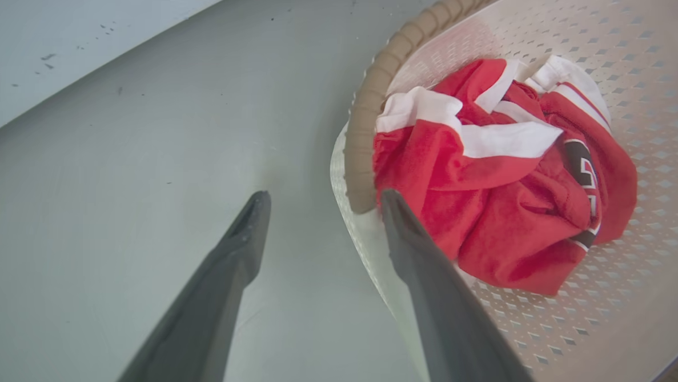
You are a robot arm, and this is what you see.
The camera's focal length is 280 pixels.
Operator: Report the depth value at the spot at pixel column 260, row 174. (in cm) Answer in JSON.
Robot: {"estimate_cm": 25.3}
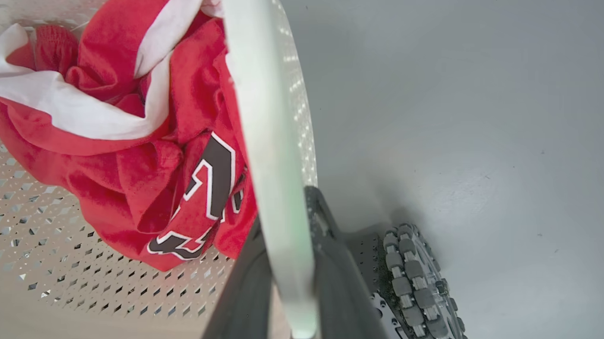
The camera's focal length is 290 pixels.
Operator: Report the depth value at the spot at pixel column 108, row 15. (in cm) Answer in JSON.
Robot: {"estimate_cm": 19.4}
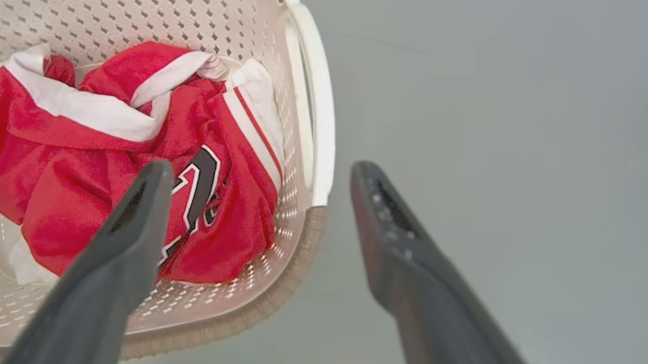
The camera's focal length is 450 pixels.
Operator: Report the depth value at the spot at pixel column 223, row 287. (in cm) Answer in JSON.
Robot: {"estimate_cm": 30.5}
